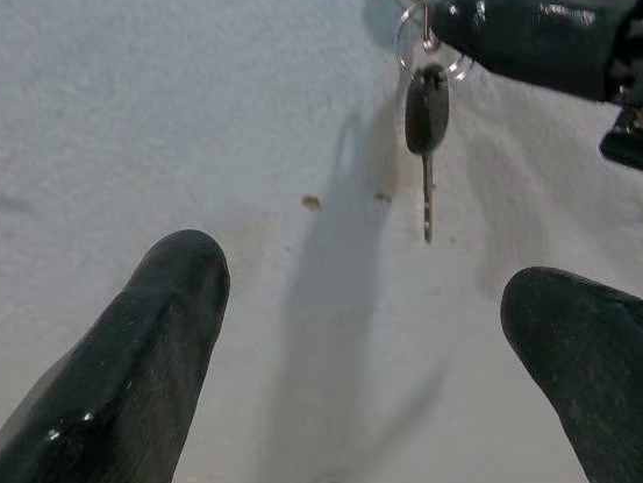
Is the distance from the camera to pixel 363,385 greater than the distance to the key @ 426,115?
Yes.
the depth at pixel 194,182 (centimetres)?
20.4 centimetres.
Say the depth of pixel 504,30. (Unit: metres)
0.146 metres.
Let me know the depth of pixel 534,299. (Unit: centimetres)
9.1 centimetres.
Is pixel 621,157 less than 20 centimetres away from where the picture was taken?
Yes.
